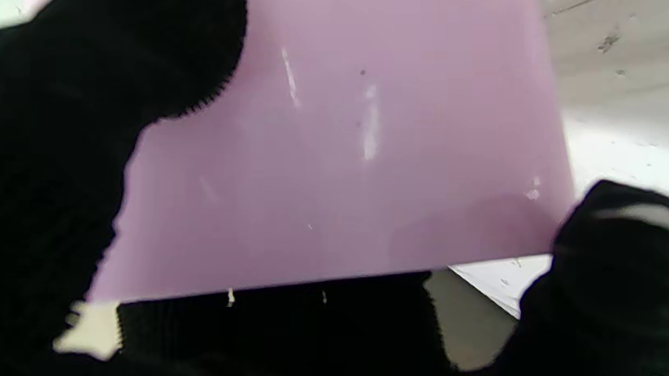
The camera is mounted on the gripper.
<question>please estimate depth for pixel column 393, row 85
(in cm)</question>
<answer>10.0</answer>
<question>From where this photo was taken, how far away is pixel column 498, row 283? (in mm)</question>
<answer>391</answer>
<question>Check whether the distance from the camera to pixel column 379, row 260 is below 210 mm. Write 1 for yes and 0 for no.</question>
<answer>1</answer>
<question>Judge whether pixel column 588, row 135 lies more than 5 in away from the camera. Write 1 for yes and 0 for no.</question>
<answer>1</answer>
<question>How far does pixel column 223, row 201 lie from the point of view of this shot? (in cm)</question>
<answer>9.3</answer>
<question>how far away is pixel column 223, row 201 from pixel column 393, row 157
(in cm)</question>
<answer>3.8</answer>
